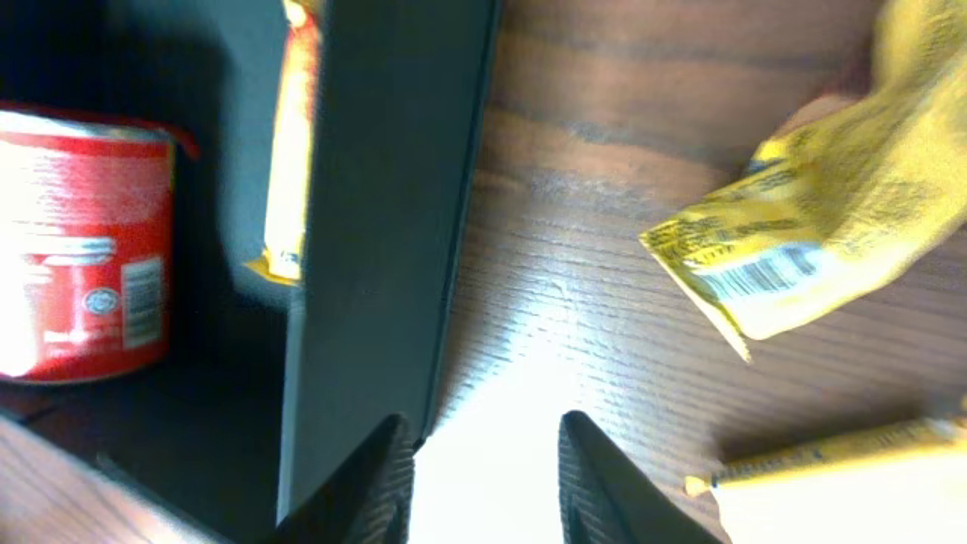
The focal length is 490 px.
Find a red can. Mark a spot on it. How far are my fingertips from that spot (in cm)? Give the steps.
Where the fingertips would meet: at (477, 450), depth ≈ 9.5 cm
Red can: at (85, 171), depth ≈ 17.8 cm
Ahead = object depth - fingertip depth = 17.8 - 9.5 = 8.3 cm
Right of the fingertips ≈ -14.4 cm
Down from the fingertips ≈ -7.1 cm
Distance = √(ahead² + right² + down²) = √(8.3² + (-14.4)² + (-7.1)²) = 18.1 cm
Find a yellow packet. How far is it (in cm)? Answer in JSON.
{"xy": [848, 203], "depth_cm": 10.2}
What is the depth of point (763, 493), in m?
0.134
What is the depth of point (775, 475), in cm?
13.4
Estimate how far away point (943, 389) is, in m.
0.133
